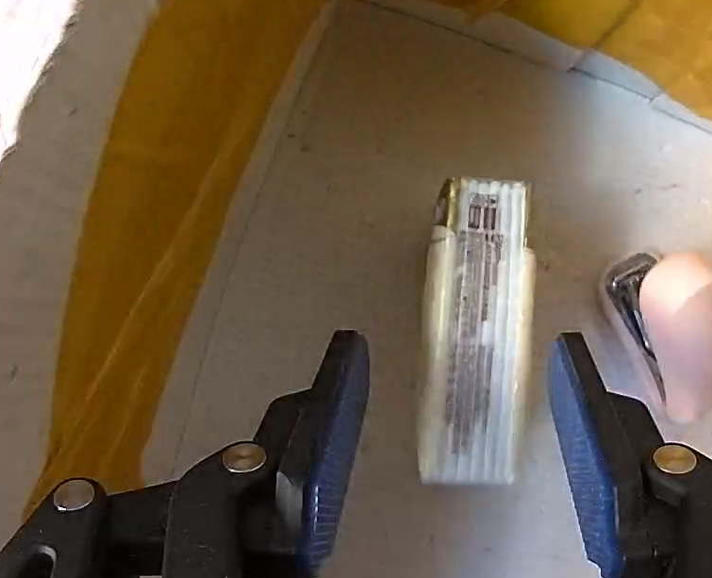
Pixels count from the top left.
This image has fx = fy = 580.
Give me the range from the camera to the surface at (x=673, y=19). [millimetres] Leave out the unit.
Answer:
138
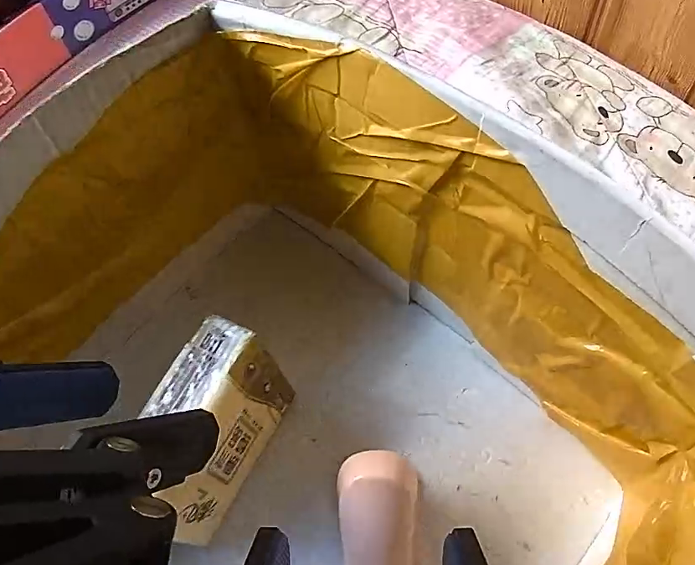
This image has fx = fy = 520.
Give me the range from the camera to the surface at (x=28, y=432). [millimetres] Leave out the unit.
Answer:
166
